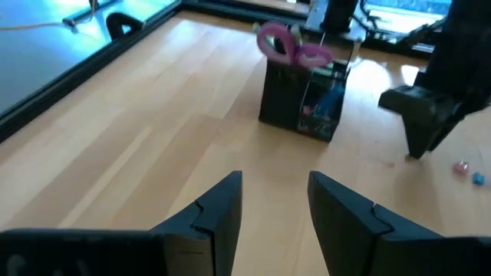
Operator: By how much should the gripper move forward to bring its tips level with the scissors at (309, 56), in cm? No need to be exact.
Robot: approx. 17 cm
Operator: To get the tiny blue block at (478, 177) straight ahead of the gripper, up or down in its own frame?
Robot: down
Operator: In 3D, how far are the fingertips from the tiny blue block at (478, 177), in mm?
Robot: approx. 347 mm
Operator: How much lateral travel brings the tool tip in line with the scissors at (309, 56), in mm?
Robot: right by 51 mm
